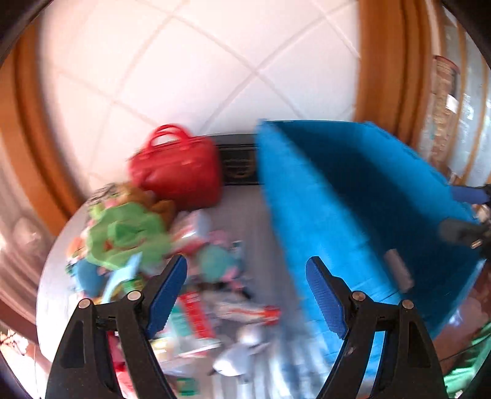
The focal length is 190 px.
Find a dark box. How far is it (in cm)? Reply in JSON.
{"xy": [238, 163], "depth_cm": 66.4}
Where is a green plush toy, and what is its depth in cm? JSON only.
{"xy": [125, 233], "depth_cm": 36.5}
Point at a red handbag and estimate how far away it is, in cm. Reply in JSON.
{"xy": [178, 172], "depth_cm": 51.2}
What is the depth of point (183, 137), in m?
0.528
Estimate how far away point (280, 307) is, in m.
0.391
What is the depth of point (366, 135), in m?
0.454
